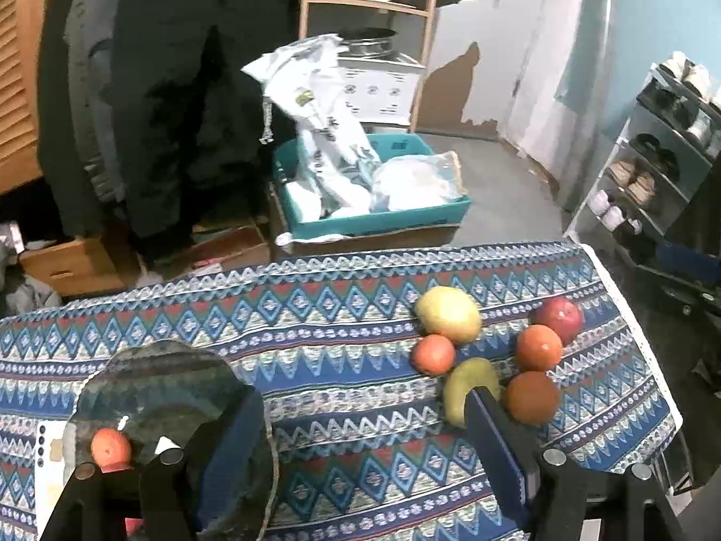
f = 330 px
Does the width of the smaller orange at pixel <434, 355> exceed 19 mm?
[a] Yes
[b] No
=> a
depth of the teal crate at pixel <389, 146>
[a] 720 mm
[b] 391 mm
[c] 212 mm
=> a
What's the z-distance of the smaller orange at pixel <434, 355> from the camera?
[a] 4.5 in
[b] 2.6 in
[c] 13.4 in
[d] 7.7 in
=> c
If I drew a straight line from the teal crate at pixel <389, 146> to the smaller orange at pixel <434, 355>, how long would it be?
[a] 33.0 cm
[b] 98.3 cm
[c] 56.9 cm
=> c
